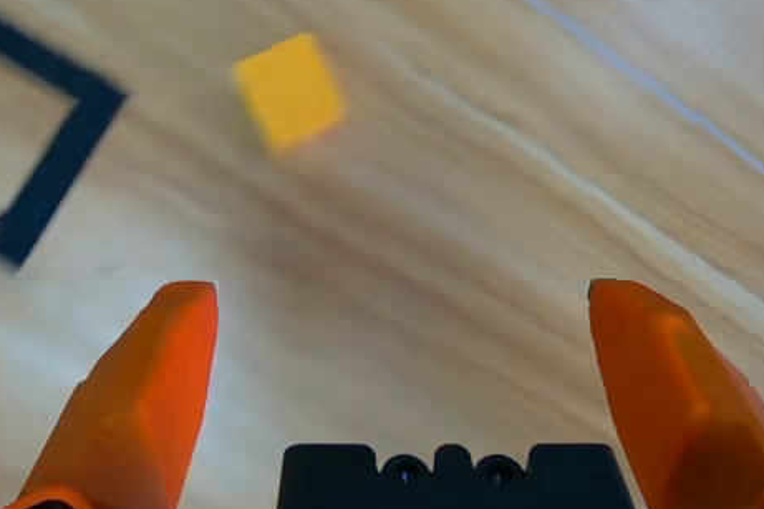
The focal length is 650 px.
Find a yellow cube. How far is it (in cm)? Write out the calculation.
Position in the image: (287, 87)
Edges: (270, 48), (312, 137)
Size in the image = √((312 − 270)² + (137 − 48)²) = 98 px
Physical size ≈ 4.3 cm
Distance from the camera = focal length × physical size ÷ size in the image = 650 × 4.3 ÷ 98 = 28.5 cm
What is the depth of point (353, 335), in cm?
34.0
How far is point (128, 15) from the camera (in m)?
0.313
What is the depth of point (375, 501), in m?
0.075
